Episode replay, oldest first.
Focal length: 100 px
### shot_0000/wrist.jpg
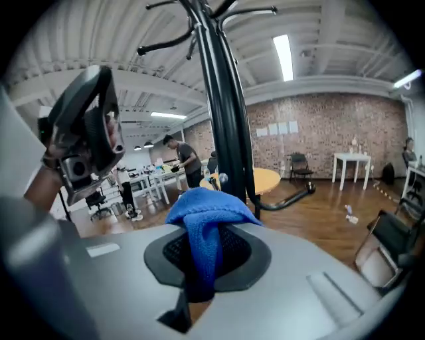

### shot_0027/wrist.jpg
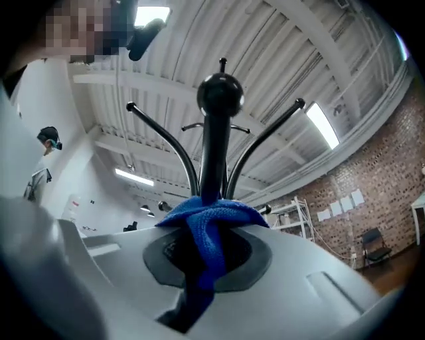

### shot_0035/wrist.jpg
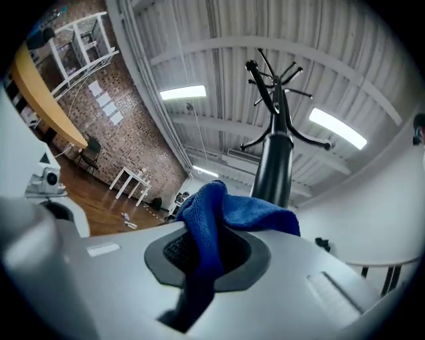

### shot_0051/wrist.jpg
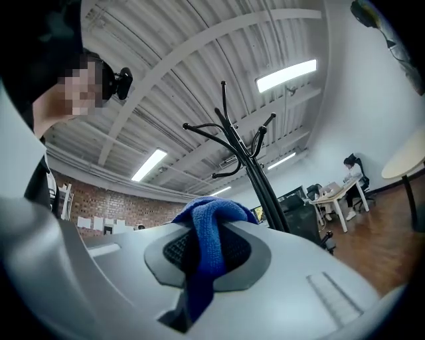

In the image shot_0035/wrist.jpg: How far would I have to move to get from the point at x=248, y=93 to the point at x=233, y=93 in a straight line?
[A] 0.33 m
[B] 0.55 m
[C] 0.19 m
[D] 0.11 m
A
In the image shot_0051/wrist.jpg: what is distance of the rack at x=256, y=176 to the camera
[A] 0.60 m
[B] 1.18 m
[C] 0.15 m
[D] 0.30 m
D
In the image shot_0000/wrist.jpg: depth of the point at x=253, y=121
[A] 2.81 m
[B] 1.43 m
A
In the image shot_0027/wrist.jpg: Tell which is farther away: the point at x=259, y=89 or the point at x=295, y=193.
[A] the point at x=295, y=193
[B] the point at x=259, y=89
A
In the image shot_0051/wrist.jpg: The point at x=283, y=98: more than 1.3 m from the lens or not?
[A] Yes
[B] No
A
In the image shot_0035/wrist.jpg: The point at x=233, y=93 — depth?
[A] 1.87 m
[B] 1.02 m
A
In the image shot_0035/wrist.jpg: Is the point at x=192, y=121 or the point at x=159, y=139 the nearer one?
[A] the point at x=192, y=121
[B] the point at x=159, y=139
A
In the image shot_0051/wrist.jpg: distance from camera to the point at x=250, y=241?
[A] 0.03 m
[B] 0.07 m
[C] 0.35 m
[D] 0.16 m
B
